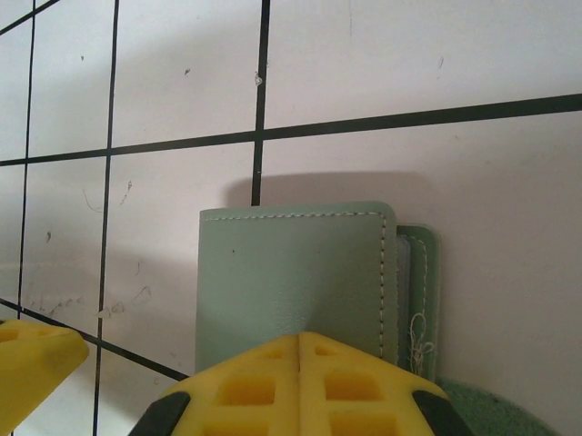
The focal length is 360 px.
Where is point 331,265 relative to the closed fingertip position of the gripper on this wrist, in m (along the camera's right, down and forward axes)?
(0.009, -0.023, 0.002)

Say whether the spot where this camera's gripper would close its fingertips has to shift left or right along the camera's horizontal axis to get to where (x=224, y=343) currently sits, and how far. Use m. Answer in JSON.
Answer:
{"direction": "left", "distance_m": 0.023}

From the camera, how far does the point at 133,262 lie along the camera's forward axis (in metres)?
0.173

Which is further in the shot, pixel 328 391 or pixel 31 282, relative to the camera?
pixel 31 282

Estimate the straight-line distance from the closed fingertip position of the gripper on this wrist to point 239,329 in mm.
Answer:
23

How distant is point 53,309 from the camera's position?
21.5 centimetres

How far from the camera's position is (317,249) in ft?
0.319

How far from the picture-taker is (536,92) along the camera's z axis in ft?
0.283

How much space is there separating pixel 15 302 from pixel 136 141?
16.6cm

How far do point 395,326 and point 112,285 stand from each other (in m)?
0.149

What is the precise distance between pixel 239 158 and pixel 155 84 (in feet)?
0.216

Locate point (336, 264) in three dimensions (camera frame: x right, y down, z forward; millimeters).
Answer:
(12, 11, 95)

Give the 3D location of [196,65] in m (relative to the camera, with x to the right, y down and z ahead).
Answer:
(-0.040, -0.066, 0.152)

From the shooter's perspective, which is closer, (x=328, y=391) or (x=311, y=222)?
(x=328, y=391)

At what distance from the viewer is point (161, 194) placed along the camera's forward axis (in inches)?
6.39

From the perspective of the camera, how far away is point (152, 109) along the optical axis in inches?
6.60

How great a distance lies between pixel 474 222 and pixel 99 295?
181 millimetres

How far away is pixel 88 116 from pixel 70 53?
47mm

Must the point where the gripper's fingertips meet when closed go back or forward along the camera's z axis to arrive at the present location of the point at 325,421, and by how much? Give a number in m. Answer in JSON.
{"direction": "back", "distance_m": 0.038}

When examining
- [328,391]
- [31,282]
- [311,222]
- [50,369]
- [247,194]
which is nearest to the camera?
[328,391]

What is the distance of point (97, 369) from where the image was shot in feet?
0.616

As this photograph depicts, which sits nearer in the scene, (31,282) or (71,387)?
(71,387)

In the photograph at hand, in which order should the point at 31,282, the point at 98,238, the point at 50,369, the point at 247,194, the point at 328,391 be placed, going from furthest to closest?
the point at 31,282
the point at 98,238
the point at 50,369
the point at 247,194
the point at 328,391

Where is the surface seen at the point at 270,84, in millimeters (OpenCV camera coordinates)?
(-7, -50, 130)

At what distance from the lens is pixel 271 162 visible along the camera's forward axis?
5.09 inches

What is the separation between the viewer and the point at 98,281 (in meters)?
0.189

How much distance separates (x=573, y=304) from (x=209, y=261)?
98 millimetres
